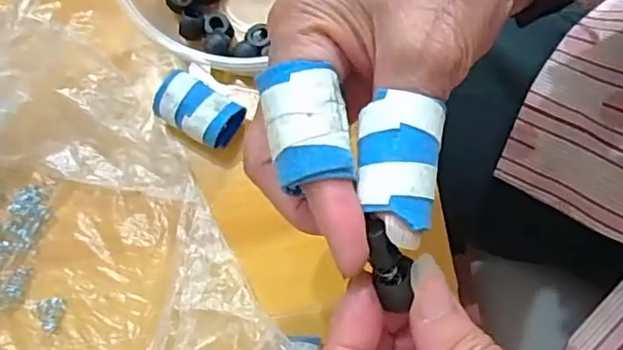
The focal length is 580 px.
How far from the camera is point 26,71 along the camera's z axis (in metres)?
0.297

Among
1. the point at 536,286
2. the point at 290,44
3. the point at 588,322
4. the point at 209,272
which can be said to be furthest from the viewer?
the point at 536,286

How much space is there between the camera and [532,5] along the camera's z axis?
0.233 m

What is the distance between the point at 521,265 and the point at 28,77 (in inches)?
12.95

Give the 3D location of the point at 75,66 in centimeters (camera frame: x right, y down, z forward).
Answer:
(-12.2, -5.6, 30.2)

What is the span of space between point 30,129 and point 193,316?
0.131 metres

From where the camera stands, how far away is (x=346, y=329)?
172 millimetres

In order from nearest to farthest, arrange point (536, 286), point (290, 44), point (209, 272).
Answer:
1. point (290, 44)
2. point (209, 272)
3. point (536, 286)

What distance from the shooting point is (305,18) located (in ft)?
0.587

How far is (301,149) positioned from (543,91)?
23.1 centimetres

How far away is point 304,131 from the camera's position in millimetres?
169

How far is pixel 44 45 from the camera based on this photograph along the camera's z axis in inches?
11.62

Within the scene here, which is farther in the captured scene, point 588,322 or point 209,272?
point 588,322

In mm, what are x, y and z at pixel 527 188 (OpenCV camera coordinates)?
(130, 8, 353)

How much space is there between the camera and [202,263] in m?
0.292

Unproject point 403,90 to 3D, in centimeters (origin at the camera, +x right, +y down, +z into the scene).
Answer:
(2.8, -2.6, 17.7)

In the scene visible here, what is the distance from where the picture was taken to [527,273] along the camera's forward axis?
0.404m

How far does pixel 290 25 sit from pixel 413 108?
1.80 inches

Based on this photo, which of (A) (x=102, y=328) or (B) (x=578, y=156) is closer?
(A) (x=102, y=328)

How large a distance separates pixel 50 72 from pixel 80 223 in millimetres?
80

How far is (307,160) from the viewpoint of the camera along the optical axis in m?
0.168

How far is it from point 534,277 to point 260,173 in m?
0.277

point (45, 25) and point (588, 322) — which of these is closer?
point (45, 25)
